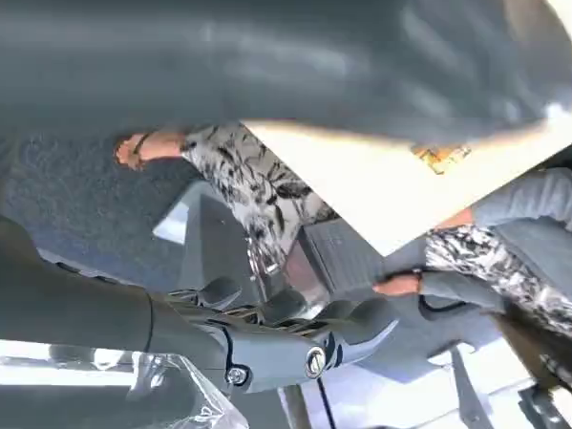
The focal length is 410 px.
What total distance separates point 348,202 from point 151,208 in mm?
1037

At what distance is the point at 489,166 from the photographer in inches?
22.67

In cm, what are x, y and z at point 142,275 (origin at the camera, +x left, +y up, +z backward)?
(58.4, -24.9, -166.6)

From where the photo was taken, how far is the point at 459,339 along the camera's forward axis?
2.935 metres

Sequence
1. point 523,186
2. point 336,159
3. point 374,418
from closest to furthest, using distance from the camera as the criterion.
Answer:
point 336,159 < point 523,186 < point 374,418

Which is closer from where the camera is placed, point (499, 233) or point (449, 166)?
point (449, 166)

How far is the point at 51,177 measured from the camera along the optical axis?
1.234 meters

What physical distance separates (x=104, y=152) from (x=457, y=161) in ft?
3.384

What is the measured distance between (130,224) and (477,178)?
1.200 m

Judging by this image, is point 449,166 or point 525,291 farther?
point 525,291

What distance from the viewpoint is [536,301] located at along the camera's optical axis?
2.730ft

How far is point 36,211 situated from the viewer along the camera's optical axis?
1.311m

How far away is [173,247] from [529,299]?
1.198 meters

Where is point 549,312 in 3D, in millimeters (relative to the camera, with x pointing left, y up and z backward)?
(-518, -194, -822)

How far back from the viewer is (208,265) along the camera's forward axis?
4.056 ft

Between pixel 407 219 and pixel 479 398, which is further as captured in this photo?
pixel 479 398

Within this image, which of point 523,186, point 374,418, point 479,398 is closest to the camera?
point 523,186

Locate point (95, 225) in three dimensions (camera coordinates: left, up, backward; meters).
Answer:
(0.661, -0.036, -1.414)

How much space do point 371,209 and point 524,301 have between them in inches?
19.46

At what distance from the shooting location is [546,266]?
78.3cm

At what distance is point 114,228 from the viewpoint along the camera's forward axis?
1.450 metres

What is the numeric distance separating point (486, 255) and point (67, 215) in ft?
4.102

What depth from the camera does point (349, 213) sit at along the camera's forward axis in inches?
22.40
